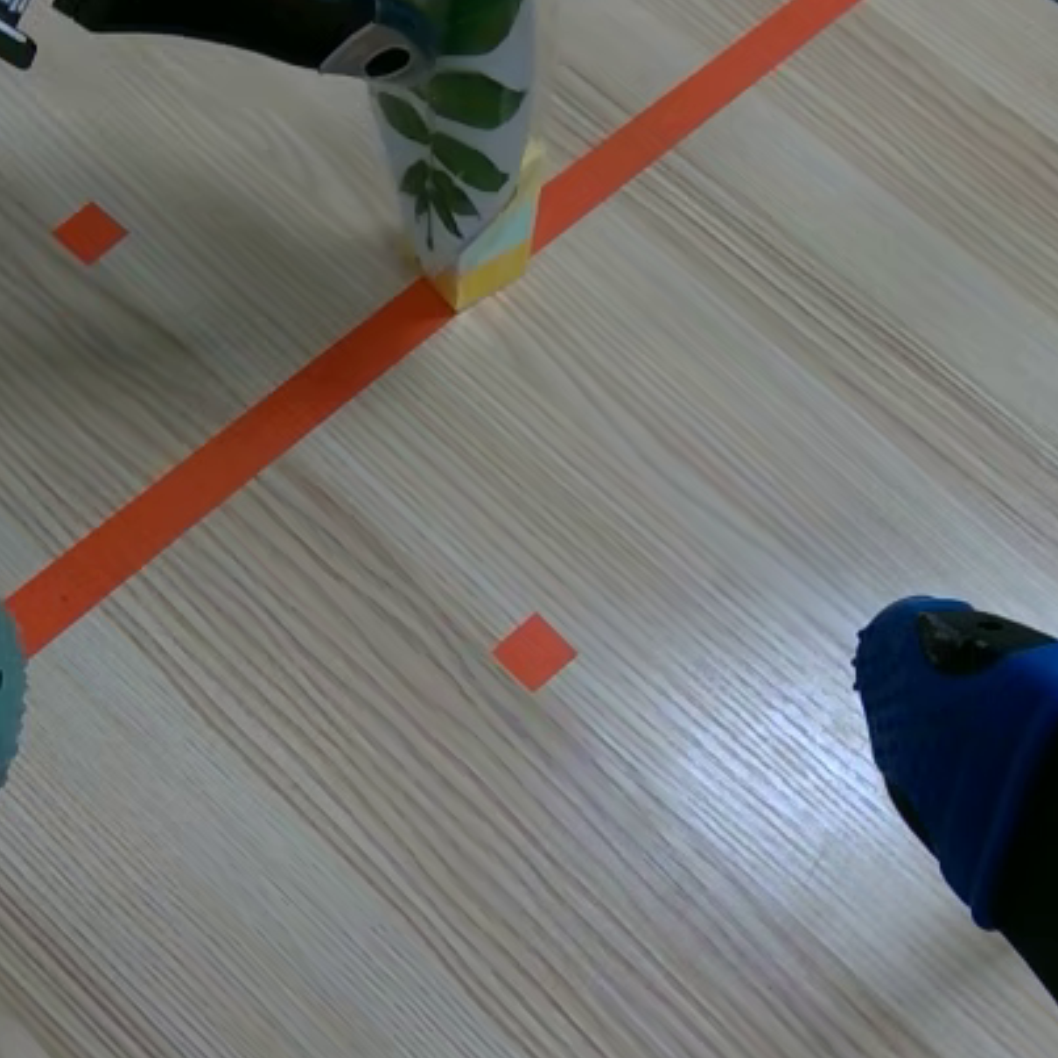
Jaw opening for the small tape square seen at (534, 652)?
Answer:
0.8 in
